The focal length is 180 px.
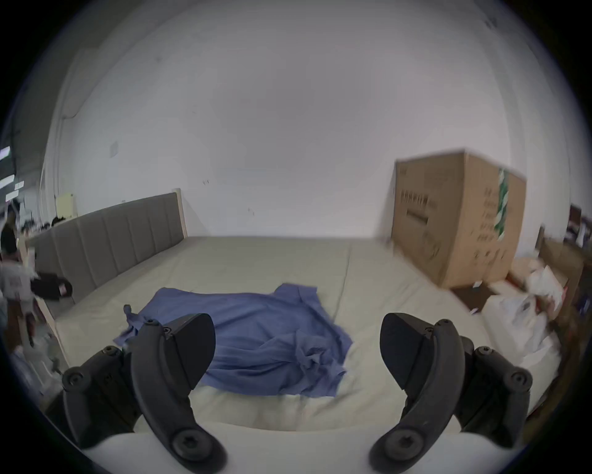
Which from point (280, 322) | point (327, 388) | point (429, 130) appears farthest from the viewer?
point (429, 130)

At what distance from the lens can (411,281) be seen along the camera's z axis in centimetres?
57.7

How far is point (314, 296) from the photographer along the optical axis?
1.722ft

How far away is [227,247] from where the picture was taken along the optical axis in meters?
1.00

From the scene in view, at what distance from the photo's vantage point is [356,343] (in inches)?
13.93

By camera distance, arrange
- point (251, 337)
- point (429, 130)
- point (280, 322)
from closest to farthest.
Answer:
point (251, 337)
point (280, 322)
point (429, 130)

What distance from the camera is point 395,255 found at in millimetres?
811

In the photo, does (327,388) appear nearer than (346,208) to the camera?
Yes

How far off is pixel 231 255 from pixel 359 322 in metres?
0.71

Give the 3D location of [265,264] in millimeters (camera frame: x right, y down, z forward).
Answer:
(-141, 124, 793)

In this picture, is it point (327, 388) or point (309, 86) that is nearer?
point (327, 388)

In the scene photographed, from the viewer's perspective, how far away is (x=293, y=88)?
2.742ft

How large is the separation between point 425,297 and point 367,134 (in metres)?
0.93

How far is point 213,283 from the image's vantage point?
24.97 inches

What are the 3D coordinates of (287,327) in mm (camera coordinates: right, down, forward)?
(-21, 238, 420)

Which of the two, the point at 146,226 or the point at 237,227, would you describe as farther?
the point at 237,227

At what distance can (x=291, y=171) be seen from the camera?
1.02m

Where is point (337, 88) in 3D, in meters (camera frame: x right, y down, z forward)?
(0.254, -0.914, 0.806)

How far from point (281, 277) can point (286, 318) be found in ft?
0.76

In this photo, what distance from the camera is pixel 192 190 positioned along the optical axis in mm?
1127

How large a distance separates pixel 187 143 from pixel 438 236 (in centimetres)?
160.1

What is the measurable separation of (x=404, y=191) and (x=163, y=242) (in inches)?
60.42

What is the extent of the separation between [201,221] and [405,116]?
1603 millimetres
